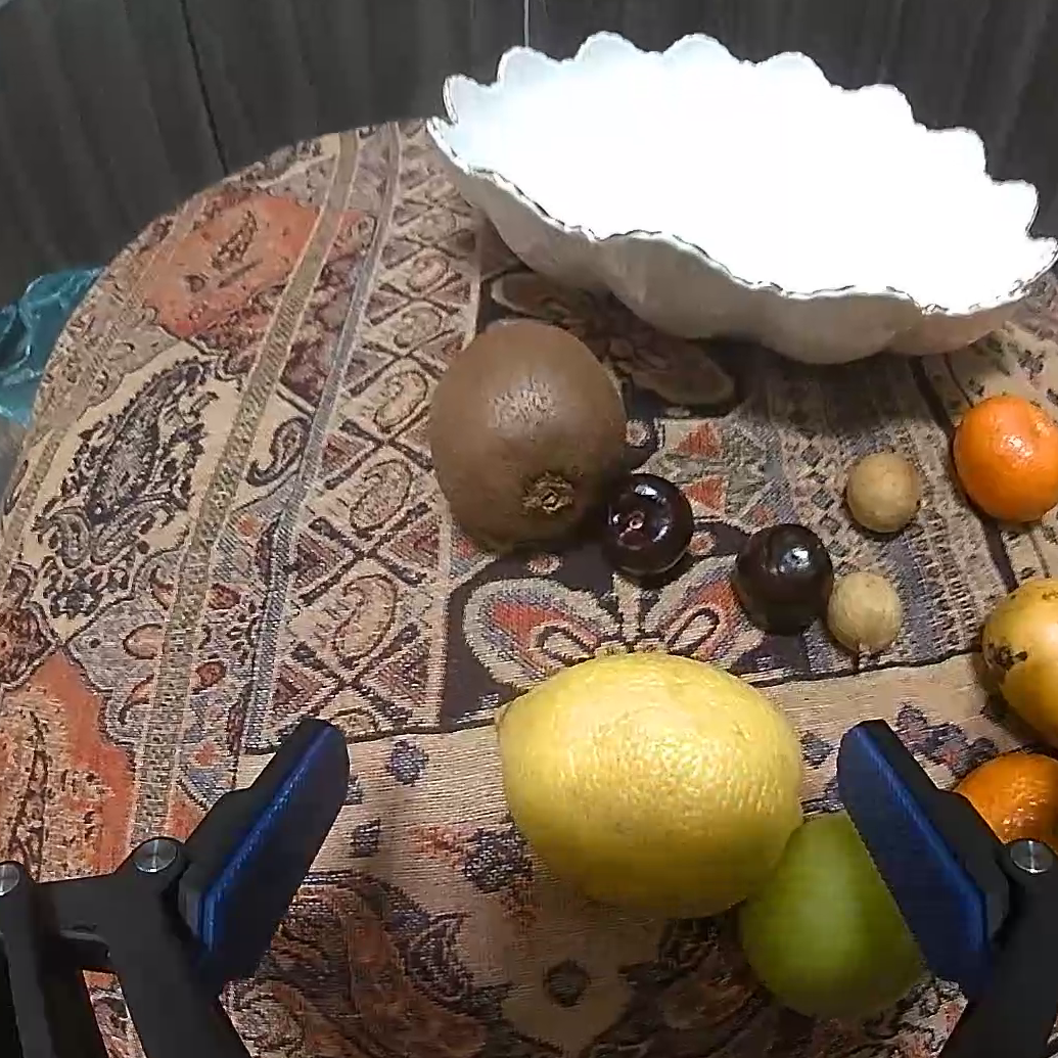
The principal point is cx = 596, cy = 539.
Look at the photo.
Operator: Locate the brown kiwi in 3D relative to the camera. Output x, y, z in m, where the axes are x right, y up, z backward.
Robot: (-0.016, 0.032, -0.153)
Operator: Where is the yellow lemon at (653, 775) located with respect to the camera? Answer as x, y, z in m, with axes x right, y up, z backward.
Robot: (0.010, -0.039, -0.103)
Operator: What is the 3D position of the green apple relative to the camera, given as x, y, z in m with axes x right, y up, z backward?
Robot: (0.045, -0.075, -0.095)
